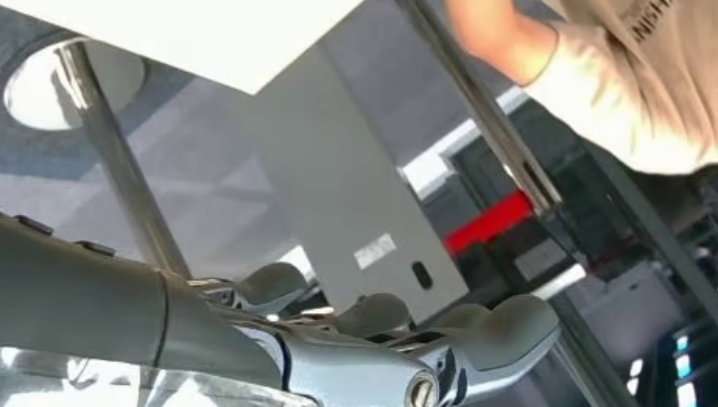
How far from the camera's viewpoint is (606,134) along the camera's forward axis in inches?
30.48

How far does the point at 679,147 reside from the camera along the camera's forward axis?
766 millimetres

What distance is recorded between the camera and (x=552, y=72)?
0.728 metres

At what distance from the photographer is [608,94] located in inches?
29.42

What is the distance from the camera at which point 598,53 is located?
2.433ft

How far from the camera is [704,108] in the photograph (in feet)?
2.458

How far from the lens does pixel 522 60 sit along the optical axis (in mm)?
715
